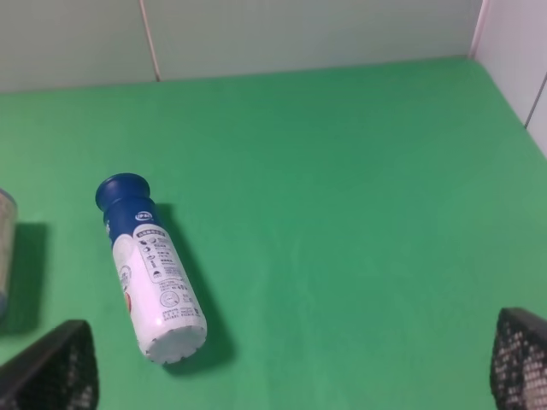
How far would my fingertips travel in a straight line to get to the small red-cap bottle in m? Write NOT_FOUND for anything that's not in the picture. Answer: NOT_FOUND
